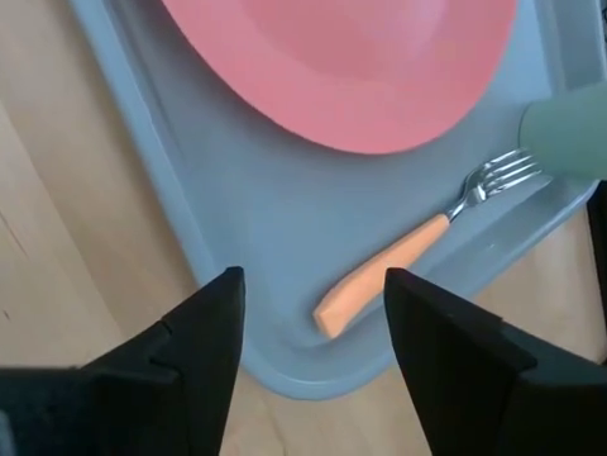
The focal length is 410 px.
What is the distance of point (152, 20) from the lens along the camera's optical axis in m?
0.166

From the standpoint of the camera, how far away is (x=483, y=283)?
277mm

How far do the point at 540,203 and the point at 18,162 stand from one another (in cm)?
33.8

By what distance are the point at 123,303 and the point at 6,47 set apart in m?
0.106

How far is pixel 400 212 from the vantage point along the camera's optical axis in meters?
0.253

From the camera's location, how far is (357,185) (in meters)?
0.233

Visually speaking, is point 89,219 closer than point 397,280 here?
No

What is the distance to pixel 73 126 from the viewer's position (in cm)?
15.4

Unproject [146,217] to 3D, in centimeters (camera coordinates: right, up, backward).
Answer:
(-6.8, 0.5, -17.1)

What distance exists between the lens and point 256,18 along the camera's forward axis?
0.574 ft

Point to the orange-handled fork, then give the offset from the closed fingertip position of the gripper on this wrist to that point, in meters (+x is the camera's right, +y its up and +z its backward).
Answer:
(412, 259), offset (0.062, 0.000, -0.139)

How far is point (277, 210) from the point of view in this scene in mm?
205

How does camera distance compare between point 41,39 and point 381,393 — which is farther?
point 381,393

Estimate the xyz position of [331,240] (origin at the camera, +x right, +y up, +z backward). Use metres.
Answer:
(0.015, -0.007, -0.225)

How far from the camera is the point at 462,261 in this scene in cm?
28.0

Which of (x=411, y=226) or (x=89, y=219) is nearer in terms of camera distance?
(x=89, y=219)

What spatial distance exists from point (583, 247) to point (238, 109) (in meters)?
0.344

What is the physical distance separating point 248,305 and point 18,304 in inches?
3.84
